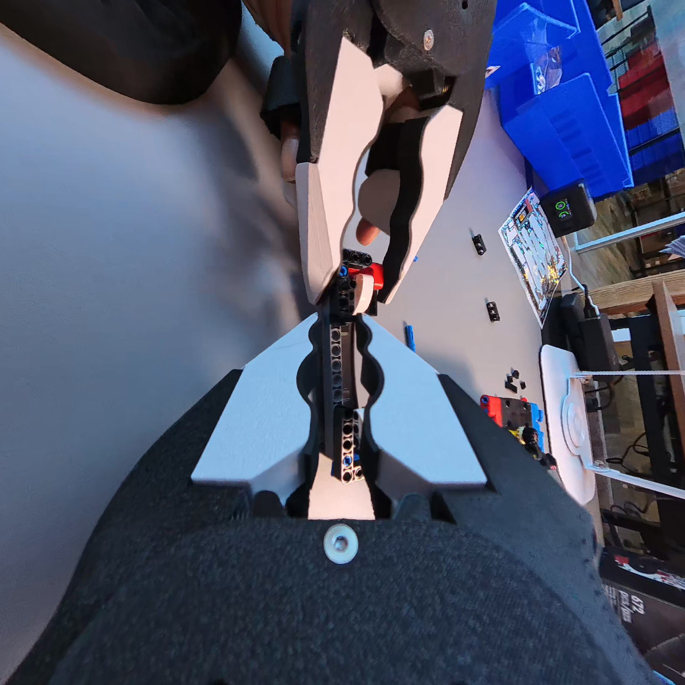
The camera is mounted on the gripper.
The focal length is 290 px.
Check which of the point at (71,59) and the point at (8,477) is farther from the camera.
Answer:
It would be the point at (71,59).
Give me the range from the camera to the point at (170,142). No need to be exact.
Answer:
I'd say 14 centimeters.
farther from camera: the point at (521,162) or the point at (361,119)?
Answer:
The point at (521,162) lies farther out.
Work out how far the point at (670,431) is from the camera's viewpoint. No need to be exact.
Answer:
That's 126 centimeters.
